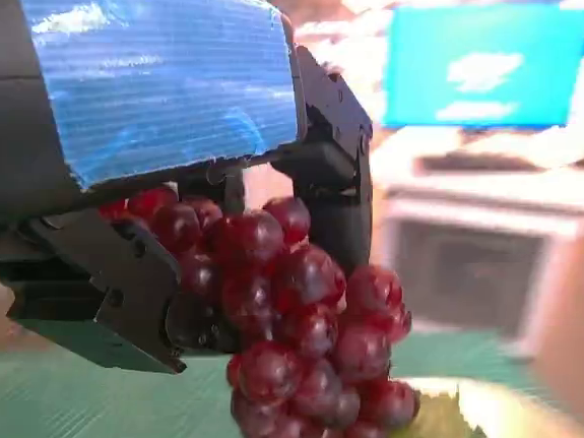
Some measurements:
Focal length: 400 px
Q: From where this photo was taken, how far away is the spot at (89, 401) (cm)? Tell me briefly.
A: The spot at (89, 401) lies at roughly 37.8 cm from the camera.
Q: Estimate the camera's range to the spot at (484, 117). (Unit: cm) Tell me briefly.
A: The distance from the camera to the spot at (484, 117) is 121.4 cm.
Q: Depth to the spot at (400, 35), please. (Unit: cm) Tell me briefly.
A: Looking through the camera, the spot at (400, 35) is about 122.4 cm away.
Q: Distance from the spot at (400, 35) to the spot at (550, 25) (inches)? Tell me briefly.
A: From the spot at (550, 25) to the spot at (400, 35) it is 16.0 in.
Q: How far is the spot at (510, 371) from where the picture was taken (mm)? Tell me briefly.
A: The range from the camera to the spot at (510, 371) is 431 mm.
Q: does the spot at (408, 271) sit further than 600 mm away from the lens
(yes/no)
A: yes
